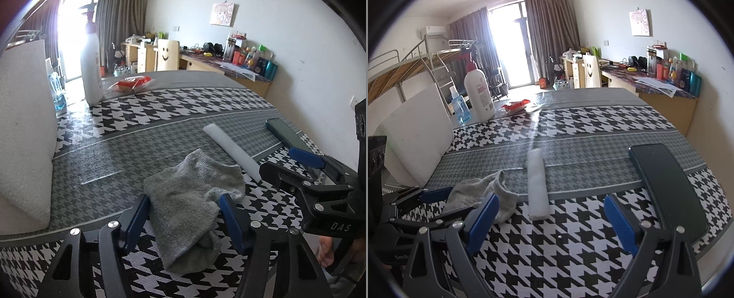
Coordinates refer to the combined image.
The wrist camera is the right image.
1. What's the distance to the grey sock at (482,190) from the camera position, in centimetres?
16.4 cm
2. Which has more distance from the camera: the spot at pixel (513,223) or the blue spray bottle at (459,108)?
The blue spray bottle at (459,108)
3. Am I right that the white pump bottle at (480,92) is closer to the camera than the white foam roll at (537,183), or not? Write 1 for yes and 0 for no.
0
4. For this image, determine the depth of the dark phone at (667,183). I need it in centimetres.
12.5 cm
